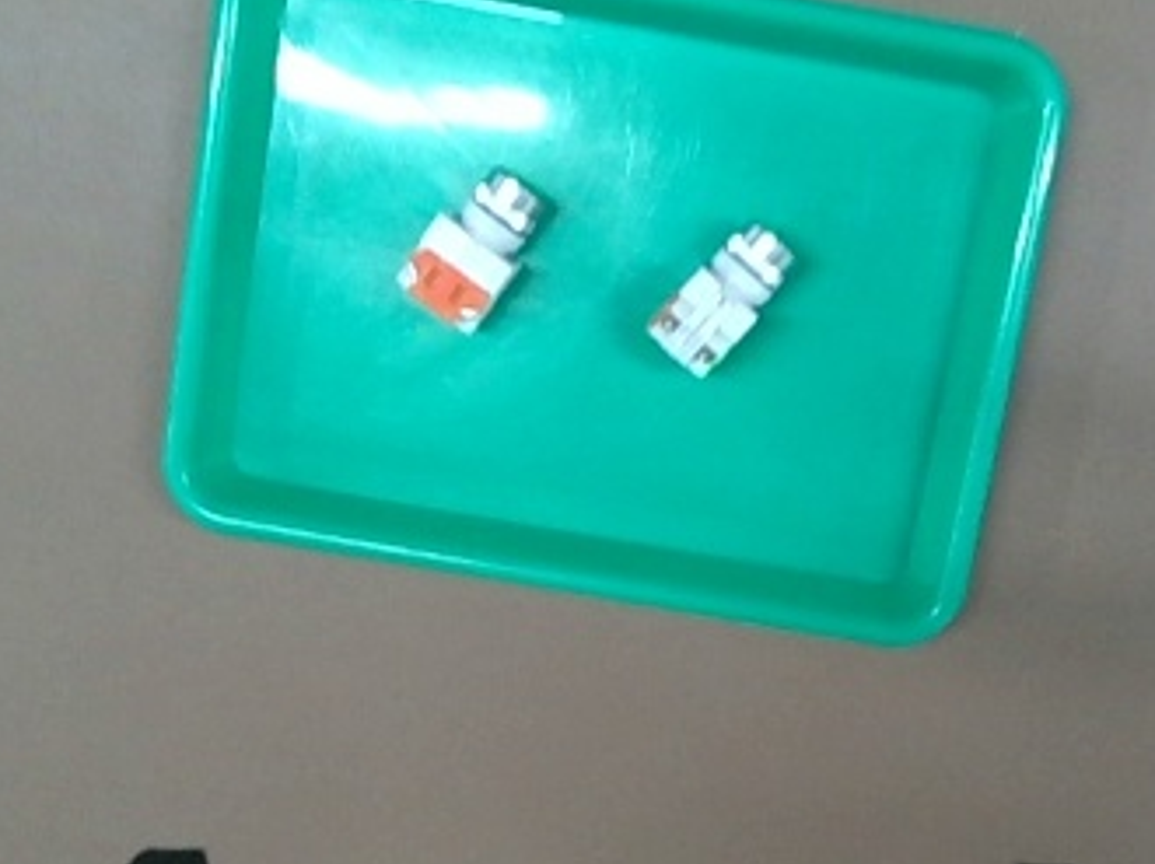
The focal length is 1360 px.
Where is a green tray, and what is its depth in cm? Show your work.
Location: (799, 487)
Endpoints: (193, 207), (1013, 354)
Span in pixels = √((1013 - 193)² + (354 - 207)²) = 833 px
Physical span ≈ 33.7 cm
Depth = focal length × physical span / span in pixels = 1360 × 33.7 / 833 = 55.0 cm
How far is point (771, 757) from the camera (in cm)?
60.5
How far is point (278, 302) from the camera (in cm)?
57.2
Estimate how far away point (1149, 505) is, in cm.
58.9
